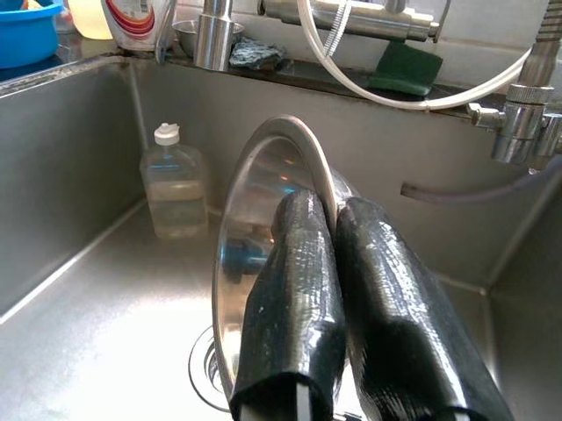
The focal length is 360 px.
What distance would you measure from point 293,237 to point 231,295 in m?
0.130

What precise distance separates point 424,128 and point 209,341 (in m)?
0.334

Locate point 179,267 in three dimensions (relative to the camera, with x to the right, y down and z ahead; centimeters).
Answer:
(-13.6, 8.5, 47.2)

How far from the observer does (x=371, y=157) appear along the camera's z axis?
41.6 cm

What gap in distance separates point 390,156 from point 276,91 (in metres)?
0.154

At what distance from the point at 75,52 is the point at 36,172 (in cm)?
16.0

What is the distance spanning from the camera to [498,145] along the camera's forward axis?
245mm

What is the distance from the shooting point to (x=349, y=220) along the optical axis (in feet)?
0.253

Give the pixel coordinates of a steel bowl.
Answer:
[260,262]

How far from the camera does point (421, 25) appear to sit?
339mm

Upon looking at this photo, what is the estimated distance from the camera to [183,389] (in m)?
0.346

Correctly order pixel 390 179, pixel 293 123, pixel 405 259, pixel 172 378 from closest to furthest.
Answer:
pixel 405 259
pixel 293 123
pixel 172 378
pixel 390 179

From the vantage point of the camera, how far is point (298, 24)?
37.9cm

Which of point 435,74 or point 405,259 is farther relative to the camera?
point 435,74

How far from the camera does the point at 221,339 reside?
17.8cm

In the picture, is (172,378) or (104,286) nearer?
(172,378)

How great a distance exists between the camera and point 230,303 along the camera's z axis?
0.187m

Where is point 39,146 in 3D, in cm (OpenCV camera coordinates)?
(-26.1, -6.4, 37.6)
